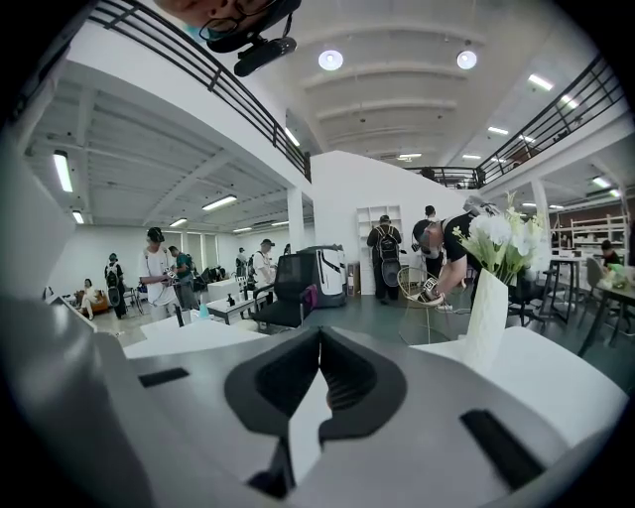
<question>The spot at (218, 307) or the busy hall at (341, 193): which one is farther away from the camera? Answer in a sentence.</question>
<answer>Of the spot at (218, 307) and the busy hall at (341, 193), the one sitting further away is the busy hall at (341, 193).</answer>
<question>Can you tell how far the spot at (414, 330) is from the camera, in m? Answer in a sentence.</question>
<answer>The spot at (414, 330) is at a depth of 1.586 m.</answer>
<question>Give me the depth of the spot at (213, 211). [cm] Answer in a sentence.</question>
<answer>The camera is separated from the spot at (213, 211) by 452.2 cm.</answer>
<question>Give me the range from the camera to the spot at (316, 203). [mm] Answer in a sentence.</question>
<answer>The depth of the spot at (316, 203) is 3966 mm.</answer>
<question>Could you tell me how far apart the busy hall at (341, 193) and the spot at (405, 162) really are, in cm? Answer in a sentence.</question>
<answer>From the busy hall at (341, 193) to the spot at (405, 162) it is 633.5 cm.</answer>
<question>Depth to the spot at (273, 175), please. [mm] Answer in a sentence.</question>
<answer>The spot at (273, 175) is at a depth of 2457 mm.</answer>
